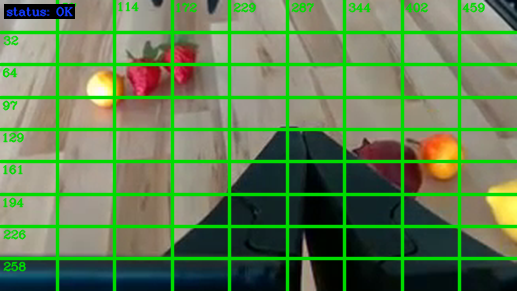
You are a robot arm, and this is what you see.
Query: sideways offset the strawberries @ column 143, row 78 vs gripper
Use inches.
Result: left by 4.4
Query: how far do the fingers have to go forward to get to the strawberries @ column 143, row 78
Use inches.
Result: 13.4
